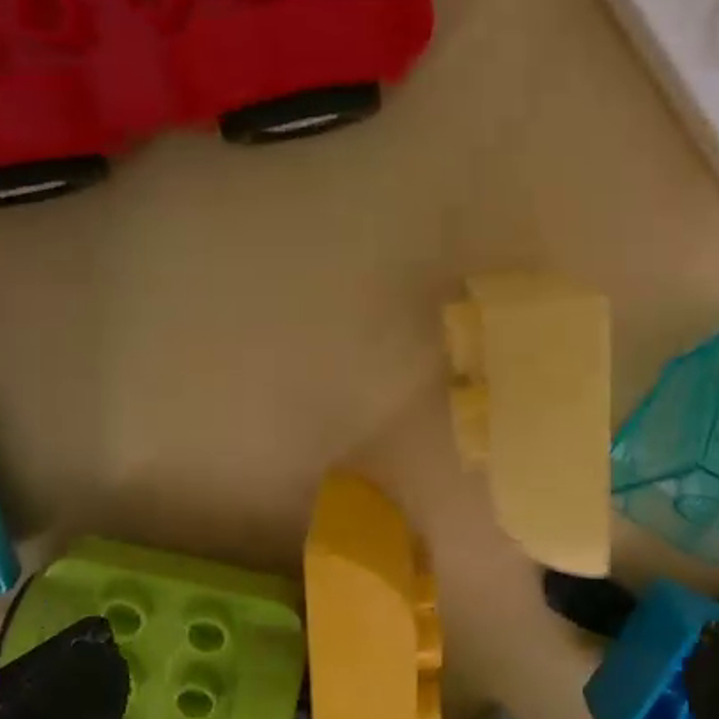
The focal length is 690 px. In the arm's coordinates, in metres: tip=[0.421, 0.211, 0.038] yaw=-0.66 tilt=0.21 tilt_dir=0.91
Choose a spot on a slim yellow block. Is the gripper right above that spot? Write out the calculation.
Slim yellow block: at (528, 335)
Going straight down, the gripper lands at: (402, 548)
Gap right in the image ≈ 0.020 m
Gap up in the image ≈ 0.041 m
Image right, in the arm's axes = (cos(yaw), sin(yaw)) = (cos(-0.66), sin(-0.66)) = (0.790, -0.613)
Image up, in the arm's axes = (-sin(yaw), cos(yaw)) = (0.613, 0.790)
Move = gap right * image right + gap up * image up = 0.020 * (0.790, -0.613) + 0.041 * (0.613, 0.790) = (0.041, 0.020) m
Target = tip + move = (0.421, 0.211) + (0.041, 0.020) = (0.462, 0.231) m
Distance to move = sqrt(0.041^2 + 0.020^2) = 0.046 m
Lined up (within 0.02 m)? 0.046 >= 0.02, so no
